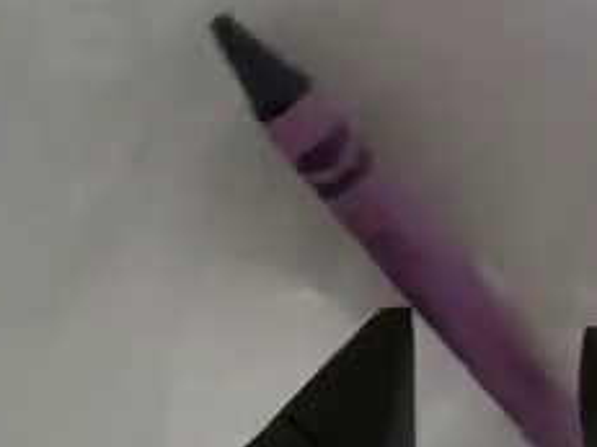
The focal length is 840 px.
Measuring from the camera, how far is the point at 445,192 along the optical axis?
4.42 inches

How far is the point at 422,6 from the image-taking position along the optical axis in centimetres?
10.4

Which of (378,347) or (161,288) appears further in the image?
(161,288)

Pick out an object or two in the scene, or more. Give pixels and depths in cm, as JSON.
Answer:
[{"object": "purple crayon", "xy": [383, 239], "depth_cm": 11.2}]

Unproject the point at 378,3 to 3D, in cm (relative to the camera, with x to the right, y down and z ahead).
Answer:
(1.0, -2.7, 10.4)

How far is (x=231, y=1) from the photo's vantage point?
0.343ft

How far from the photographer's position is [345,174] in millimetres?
110

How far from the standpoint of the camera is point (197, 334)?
0.121 metres

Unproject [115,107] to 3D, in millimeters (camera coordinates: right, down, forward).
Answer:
(-22, -15, 110)

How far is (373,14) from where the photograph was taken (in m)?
0.104

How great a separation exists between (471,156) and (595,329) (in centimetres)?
2.8

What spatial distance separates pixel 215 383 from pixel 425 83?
0.052 m

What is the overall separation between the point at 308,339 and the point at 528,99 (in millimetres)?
45

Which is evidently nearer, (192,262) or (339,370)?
(339,370)

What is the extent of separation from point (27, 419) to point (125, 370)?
0.016m

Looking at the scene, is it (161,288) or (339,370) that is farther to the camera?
(161,288)

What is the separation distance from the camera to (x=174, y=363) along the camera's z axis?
122 mm

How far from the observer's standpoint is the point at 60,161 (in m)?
0.112
